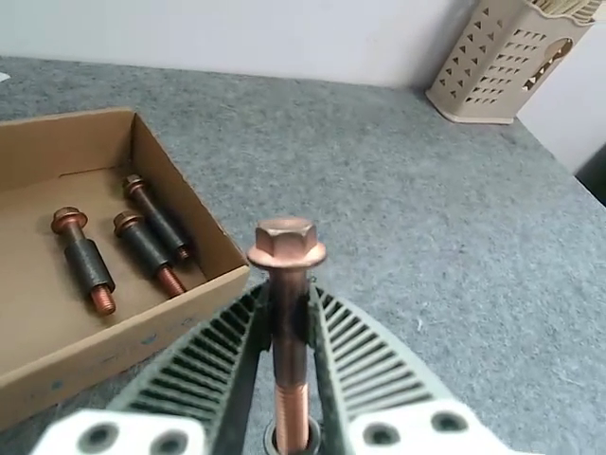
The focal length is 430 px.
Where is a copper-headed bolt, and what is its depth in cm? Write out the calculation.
Pixel: (131, 229)
Edge pixels: (139, 262), (161, 246)
Apparent size = sqrt((161 - 139)^2 + (262 - 246)^2) = 27 px
Actual size ≈ 1.6 cm
Distance from the camera = focal length * actual size / apparent size = 430 * 1.6 / 27 = 25.5 cm
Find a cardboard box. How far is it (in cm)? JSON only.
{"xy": [70, 158], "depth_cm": 29.1}
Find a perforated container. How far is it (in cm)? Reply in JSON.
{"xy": [509, 46], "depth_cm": 47.9}
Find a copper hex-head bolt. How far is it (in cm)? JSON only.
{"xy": [89, 269], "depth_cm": 24.6}
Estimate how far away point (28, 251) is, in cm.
25.8
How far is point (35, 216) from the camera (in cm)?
27.4
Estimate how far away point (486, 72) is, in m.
0.503
